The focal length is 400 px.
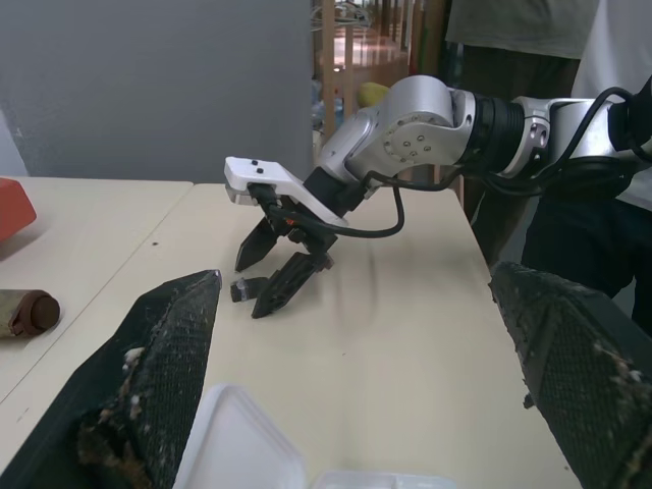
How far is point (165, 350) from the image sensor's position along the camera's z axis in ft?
0.225

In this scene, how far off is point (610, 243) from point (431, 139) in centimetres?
51.4

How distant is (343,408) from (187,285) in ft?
0.744

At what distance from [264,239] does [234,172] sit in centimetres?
11.0

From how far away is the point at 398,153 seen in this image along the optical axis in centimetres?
31.9

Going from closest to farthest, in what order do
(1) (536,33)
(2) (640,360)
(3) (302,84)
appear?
(2) (640,360), (3) (302,84), (1) (536,33)

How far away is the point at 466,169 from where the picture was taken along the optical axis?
0.330 metres

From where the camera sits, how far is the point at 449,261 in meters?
0.423

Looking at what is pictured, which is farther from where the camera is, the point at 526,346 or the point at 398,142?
the point at 398,142

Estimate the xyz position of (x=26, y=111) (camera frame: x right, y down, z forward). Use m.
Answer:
(-0.544, -0.247, 0.725)

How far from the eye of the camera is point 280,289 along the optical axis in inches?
13.76

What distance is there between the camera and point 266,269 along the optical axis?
1.367 ft

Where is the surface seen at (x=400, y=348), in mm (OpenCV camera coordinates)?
(61, 83, 325)

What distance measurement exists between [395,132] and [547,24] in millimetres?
850

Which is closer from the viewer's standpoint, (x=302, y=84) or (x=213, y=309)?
(x=213, y=309)

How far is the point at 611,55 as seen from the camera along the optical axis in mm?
563

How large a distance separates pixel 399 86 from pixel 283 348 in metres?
0.229

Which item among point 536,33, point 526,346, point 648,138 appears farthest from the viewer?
point 536,33

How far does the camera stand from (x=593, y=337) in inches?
2.57

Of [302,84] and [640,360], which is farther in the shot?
[302,84]

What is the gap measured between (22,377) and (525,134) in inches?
17.07

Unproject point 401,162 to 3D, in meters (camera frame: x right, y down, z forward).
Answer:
(0.063, -0.069, 0.329)

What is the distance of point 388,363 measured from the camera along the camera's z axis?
0.314m
